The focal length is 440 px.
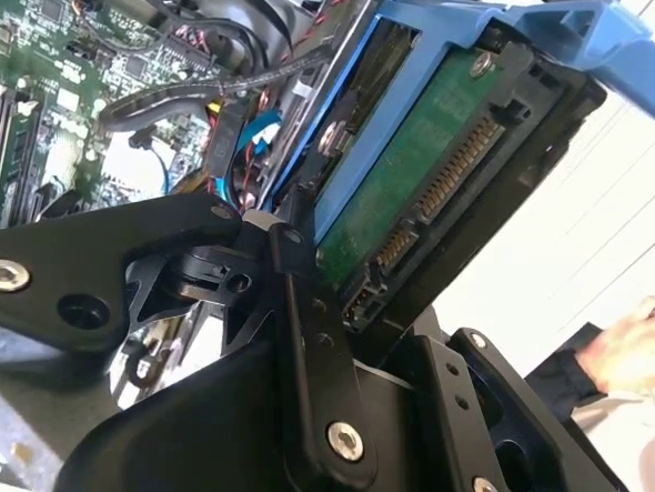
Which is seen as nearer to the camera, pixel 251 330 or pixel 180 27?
pixel 251 330

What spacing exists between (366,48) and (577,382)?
60.1 centimetres

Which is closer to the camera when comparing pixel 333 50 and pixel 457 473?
pixel 457 473

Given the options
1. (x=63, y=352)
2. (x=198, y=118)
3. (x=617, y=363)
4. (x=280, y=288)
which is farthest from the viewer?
(x=617, y=363)

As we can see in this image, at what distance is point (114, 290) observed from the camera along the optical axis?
0.073 meters

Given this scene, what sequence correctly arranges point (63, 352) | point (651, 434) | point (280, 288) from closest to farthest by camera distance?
point (63, 352)
point (280, 288)
point (651, 434)

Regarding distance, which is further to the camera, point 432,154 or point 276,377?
point 432,154

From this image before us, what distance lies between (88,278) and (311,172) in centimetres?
11.0

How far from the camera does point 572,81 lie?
0.268 ft

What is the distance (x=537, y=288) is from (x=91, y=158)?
0.406m

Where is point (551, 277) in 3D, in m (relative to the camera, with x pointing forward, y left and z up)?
(0.414, -0.209, -0.029)

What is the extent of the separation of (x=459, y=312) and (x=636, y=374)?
13.33 inches

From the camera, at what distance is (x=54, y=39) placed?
0.955ft

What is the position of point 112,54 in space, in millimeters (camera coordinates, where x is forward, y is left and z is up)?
(296, 148, 132)

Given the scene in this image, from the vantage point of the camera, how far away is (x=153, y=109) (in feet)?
0.523

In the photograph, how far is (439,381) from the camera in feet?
0.302

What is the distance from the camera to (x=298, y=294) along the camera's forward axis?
9.4 centimetres

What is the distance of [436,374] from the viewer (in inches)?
3.70

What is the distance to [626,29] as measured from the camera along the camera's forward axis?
0.074m

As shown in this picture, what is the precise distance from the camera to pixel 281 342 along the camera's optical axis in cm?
8.4

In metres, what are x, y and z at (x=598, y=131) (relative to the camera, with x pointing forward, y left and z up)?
(0.342, -0.210, 0.088)

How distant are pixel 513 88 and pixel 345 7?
0.476 ft

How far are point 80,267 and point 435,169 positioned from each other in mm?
75
